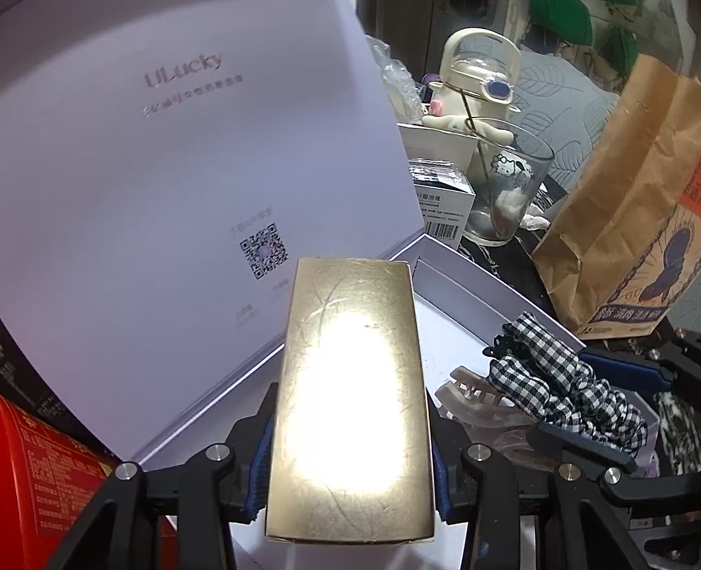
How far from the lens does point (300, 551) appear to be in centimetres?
12.5

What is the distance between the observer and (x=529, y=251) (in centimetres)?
29.8

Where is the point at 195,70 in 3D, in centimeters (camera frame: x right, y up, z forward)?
(-6.2, 9.0, 9.7)

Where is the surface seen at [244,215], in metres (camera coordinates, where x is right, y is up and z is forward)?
(-0.044, 0.030, 0.126)

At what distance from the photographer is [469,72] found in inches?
10.53

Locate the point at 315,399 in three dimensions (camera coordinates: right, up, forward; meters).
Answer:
(-0.010, -0.033, 0.087)

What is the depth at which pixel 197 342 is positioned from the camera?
121 mm

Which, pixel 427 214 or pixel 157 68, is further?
pixel 427 214

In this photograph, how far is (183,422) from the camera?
120 mm

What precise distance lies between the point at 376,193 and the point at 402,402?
122mm

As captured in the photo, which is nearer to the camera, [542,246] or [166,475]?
[166,475]

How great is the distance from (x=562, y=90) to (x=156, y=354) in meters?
0.708

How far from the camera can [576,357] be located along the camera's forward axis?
0.404ft

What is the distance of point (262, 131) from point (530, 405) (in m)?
0.165

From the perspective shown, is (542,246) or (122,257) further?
(542,246)

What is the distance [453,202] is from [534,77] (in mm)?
534

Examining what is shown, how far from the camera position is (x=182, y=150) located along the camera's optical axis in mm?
103

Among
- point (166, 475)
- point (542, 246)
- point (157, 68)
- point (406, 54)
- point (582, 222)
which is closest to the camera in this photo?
point (166, 475)

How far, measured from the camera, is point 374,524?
0.065 meters

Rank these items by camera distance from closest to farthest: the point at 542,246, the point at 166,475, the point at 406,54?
the point at 166,475, the point at 542,246, the point at 406,54

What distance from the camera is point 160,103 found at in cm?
9.2

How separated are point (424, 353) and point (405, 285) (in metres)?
0.113

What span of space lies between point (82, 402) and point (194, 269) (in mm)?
75
